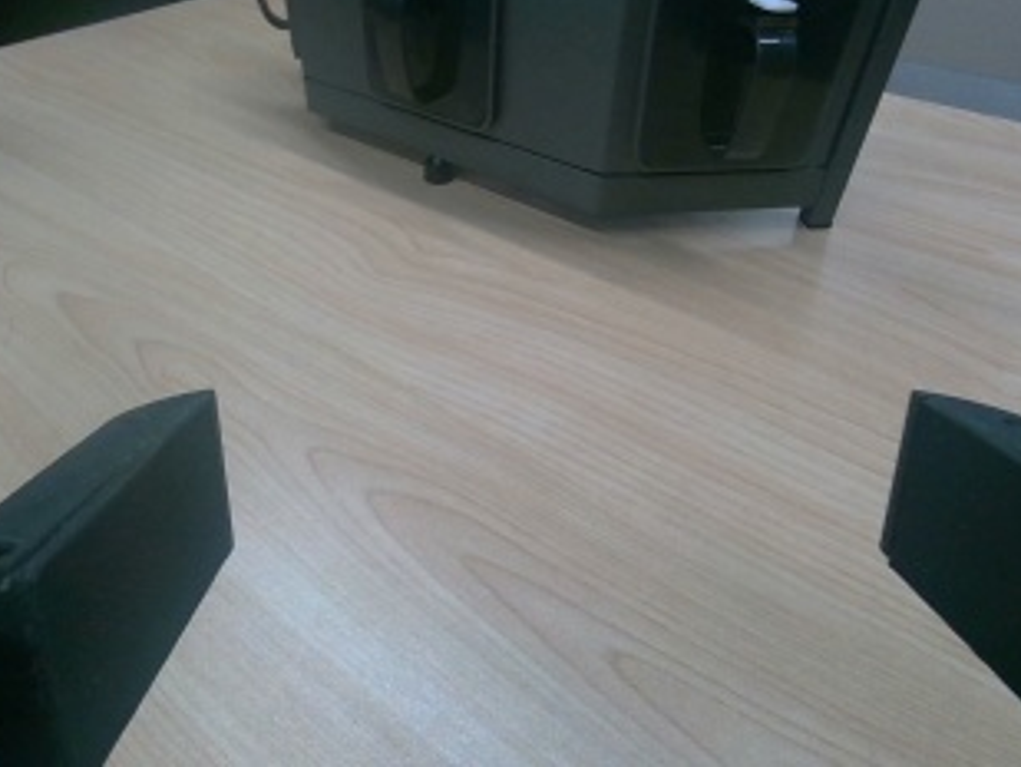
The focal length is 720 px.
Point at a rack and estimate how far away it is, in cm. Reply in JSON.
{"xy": [603, 87], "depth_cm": 32.6}
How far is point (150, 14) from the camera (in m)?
0.720
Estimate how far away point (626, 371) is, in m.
0.300
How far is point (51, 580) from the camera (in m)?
0.061
